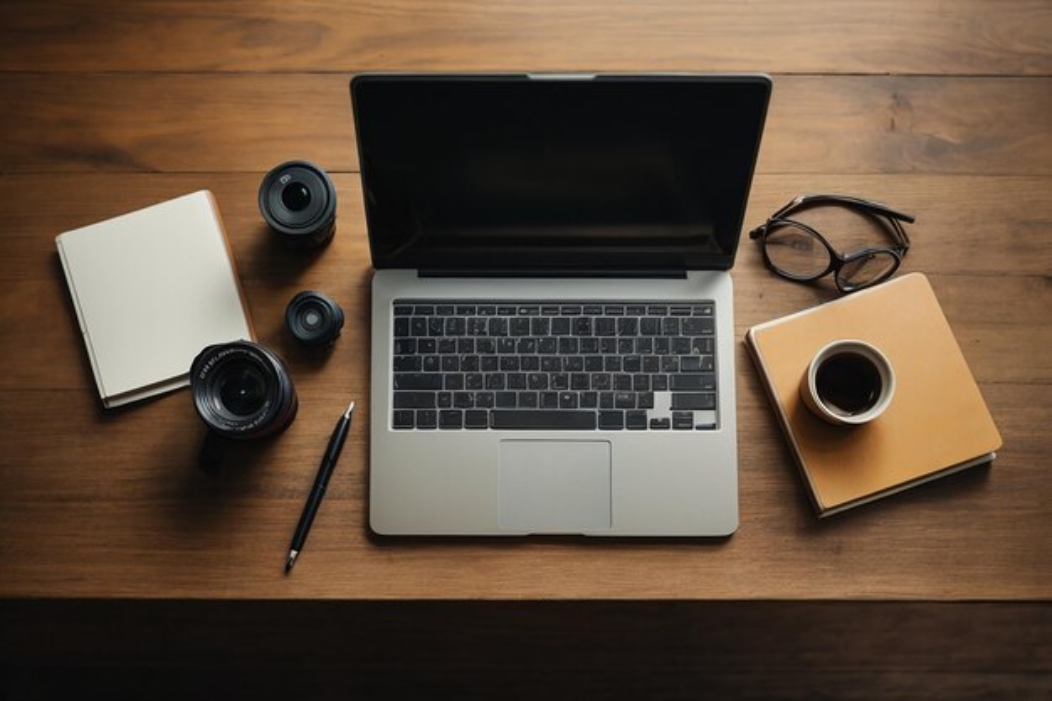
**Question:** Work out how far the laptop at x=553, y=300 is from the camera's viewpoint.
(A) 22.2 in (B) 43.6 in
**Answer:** (B)

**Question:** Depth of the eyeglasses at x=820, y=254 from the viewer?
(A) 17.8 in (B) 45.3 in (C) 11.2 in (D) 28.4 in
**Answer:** (B)

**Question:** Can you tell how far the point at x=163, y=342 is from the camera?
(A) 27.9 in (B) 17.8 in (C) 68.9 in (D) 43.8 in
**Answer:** (D)

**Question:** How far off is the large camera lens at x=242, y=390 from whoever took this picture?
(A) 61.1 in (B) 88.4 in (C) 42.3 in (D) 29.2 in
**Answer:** (C)

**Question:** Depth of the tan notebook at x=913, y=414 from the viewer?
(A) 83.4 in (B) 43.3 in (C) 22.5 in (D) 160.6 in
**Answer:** (B)

